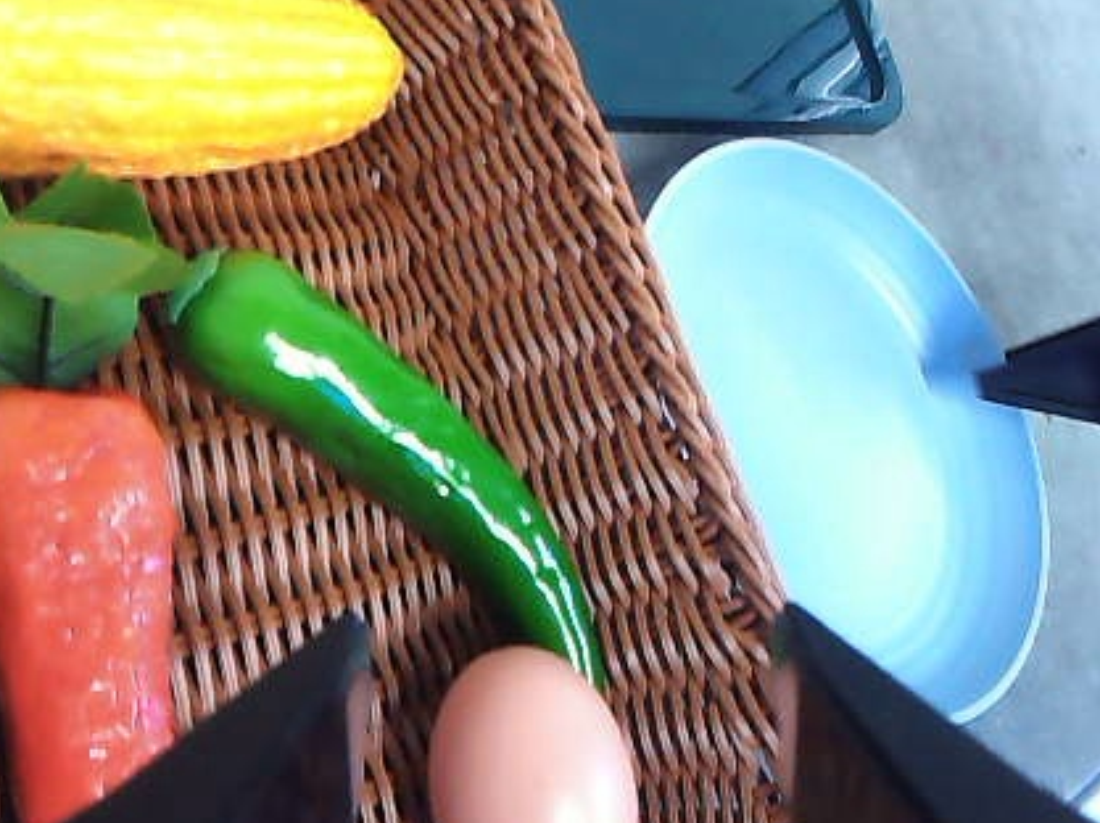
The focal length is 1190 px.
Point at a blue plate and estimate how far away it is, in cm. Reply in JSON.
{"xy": [837, 338], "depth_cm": 44.9}
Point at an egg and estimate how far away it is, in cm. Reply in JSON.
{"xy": [534, 782], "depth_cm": 24.8}
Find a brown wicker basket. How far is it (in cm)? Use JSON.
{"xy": [476, 222], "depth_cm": 32.0}
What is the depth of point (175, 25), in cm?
24.8
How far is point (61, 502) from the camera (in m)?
0.211
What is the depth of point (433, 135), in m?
0.325
